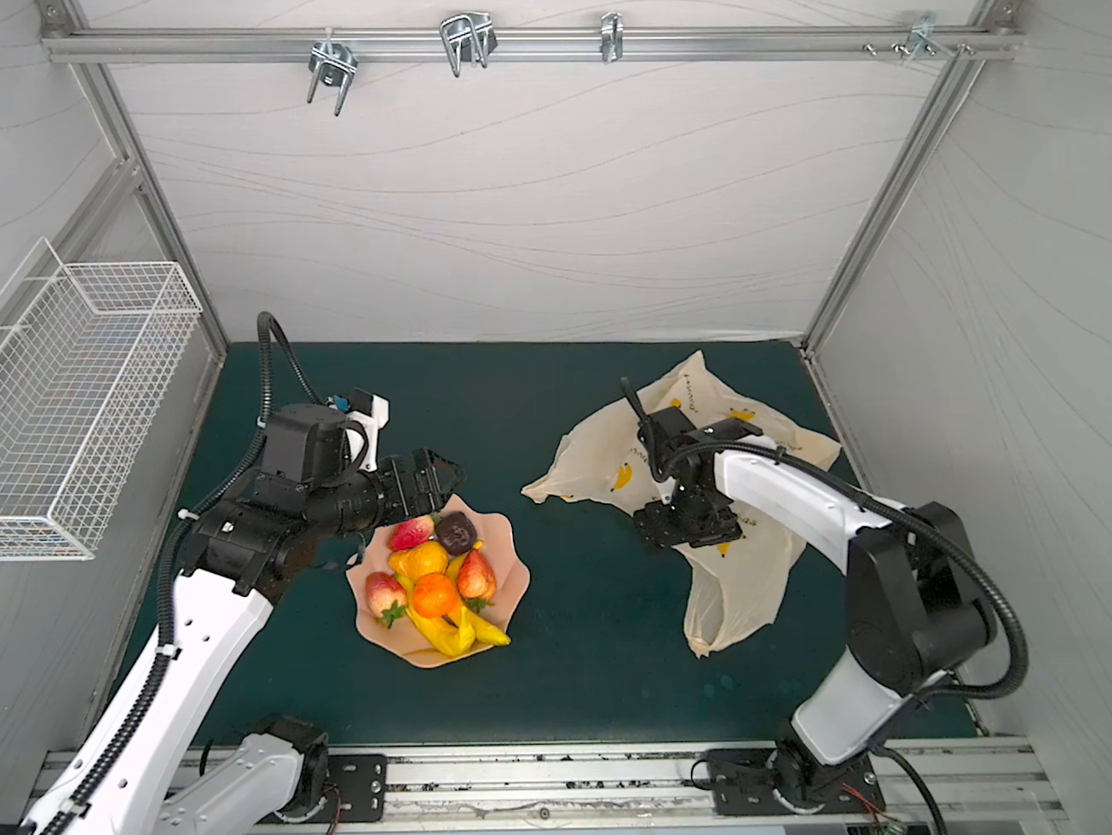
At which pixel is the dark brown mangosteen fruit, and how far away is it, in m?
(457, 533), 0.896 m
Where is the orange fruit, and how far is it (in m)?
(434, 595), 0.830 m
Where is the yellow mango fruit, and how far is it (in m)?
(429, 559), 0.879 m
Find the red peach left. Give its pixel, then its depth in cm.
(386, 596), 83.9 cm
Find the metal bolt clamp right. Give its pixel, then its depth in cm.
(920, 40), 79.1 cm
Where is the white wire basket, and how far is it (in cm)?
(27, 445), 69.7 cm
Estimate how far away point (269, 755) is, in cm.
61.6
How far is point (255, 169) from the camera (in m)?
1.00
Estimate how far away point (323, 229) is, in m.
1.06
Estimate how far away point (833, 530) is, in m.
0.52
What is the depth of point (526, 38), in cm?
80.4
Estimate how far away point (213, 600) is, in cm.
45.8
